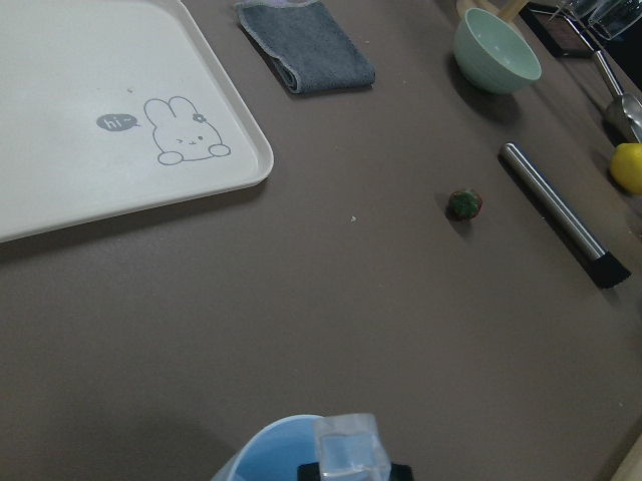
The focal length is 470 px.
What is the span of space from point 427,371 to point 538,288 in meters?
0.194

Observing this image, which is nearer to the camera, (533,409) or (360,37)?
(533,409)

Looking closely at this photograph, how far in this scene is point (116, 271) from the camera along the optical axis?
0.283m

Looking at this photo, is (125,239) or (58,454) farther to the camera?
(125,239)

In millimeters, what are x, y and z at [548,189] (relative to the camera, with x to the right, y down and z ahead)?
(268, -63, 552)

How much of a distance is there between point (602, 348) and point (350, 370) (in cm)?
31.1

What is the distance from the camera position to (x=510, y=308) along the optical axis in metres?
0.441

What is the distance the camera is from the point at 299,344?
0.316m

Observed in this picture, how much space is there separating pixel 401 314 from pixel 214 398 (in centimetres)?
16.6

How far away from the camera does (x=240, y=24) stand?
46.5 cm

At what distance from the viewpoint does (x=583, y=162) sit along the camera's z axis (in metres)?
0.691

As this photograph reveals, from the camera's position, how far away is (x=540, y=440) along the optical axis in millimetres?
375

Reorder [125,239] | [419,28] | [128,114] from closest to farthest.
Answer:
[125,239]
[128,114]
[419,28]

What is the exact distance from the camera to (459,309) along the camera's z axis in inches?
16.08

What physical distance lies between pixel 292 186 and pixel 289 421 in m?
0.224

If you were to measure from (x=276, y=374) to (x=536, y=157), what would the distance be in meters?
0.498

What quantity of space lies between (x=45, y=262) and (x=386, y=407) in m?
0.235

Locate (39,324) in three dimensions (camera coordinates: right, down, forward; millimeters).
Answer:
(-151, 43, 249)

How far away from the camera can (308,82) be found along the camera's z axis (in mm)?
448

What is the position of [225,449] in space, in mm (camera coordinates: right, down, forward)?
(-54, 116, 261)

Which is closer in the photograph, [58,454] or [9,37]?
[58,454]

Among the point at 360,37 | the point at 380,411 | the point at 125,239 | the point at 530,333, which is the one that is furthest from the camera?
the point at 360,37

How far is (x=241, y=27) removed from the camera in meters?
0.464
